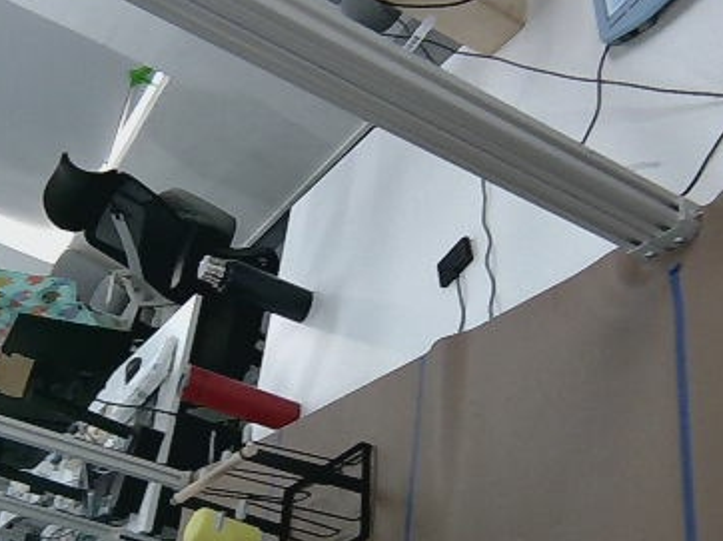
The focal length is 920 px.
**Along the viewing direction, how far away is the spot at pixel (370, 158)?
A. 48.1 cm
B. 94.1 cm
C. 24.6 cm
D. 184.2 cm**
D.

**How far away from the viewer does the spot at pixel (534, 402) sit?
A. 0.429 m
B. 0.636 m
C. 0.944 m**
C.

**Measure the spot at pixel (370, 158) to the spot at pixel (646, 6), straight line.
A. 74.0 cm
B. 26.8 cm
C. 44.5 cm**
A.

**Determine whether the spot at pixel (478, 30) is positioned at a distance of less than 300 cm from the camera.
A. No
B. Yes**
B.

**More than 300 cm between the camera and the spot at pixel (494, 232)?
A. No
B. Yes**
A.

